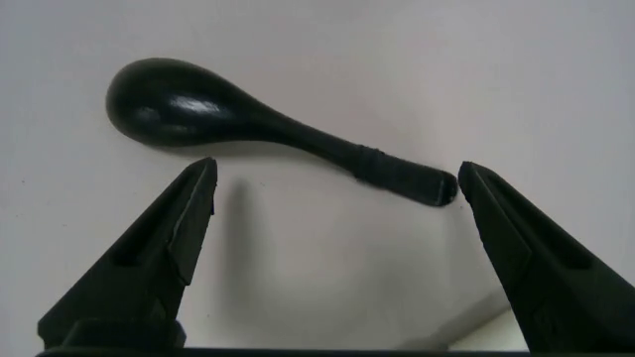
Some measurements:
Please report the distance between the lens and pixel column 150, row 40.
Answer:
7.2 in.
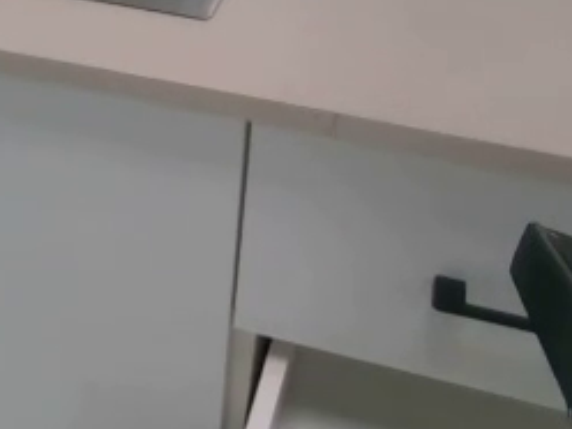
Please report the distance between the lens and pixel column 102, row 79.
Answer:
17.0 in.
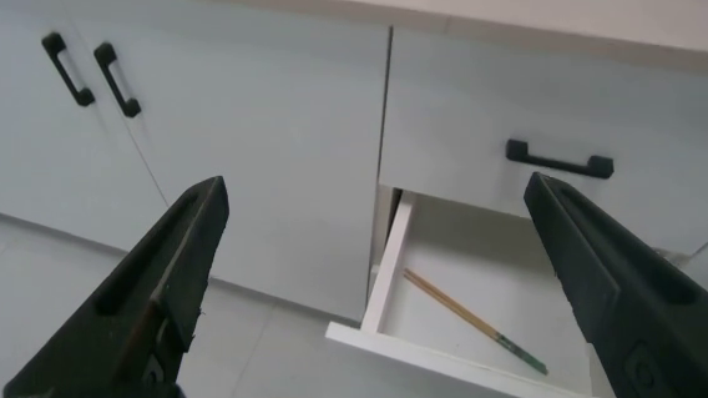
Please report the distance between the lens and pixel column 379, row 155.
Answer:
19.6 in.
